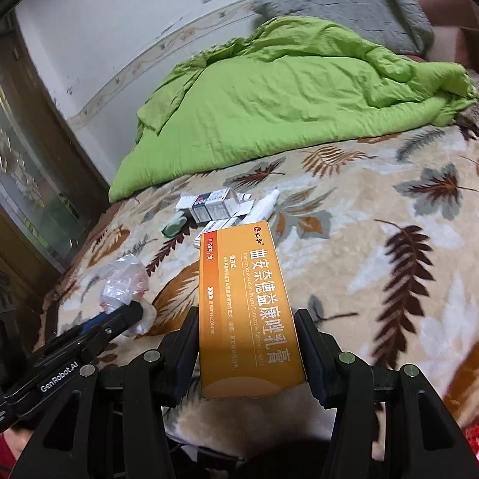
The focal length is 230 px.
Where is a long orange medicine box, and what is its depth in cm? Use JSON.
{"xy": [250, 356], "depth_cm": 9.3}
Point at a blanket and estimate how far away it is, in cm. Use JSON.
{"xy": [416, 234], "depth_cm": 21.2}
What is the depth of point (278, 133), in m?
0.511
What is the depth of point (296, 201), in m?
0.353
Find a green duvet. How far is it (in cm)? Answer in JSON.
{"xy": [303, 82], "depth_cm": 49.4}
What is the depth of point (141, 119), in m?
0.679
